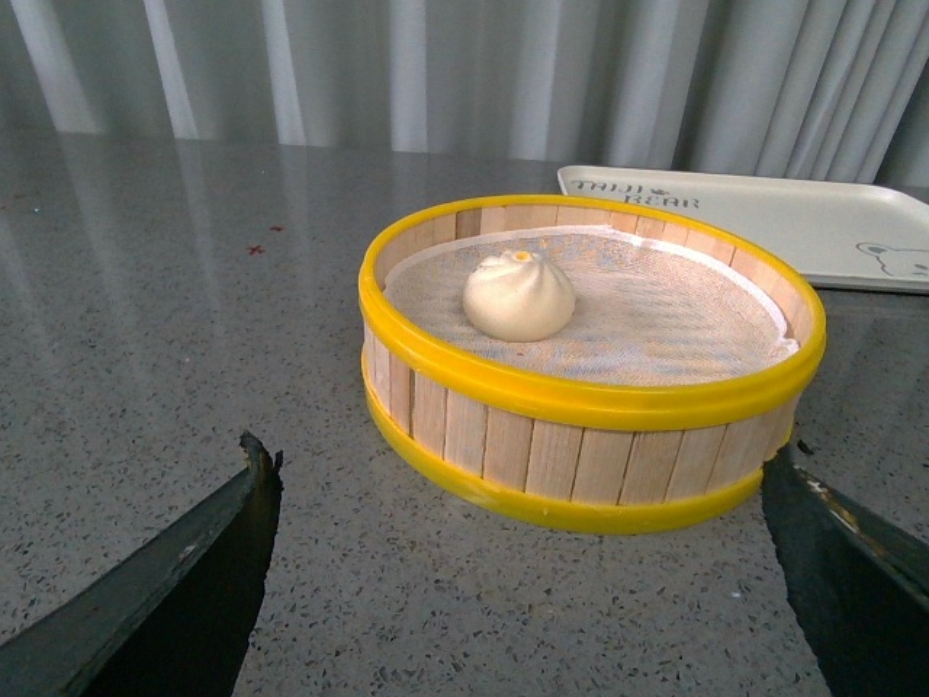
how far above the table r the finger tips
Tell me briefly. The fingertips are 106 millimeters off the table.
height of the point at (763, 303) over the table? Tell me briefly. Relative to the table, the height of the point at (763, 303) is 46 millimeters.
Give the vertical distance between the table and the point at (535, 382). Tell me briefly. The point at (535, 382) is 64 millimeters above the table.
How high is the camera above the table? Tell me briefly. The lens's height over the table is 179 millimeters.
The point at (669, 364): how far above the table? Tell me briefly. Measured up from the table, the point at (669, 364) is at 28 millimeters.
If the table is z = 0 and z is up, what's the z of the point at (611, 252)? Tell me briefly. Measured up from the table, the point at (611, 252) is at 38 millimeters.
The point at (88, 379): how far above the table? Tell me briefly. The point at (88, 379) is 0 millimeters above the table.
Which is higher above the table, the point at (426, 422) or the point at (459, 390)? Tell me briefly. The one that's higher is the point at (459, 390).
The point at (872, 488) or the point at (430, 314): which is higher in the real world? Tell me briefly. Of the point at (872, 488) and the point at (430, 314), the point at (430, 314) is higher.
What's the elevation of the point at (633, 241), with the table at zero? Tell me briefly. The point at (633, 241) is 46 millimeters above the table.
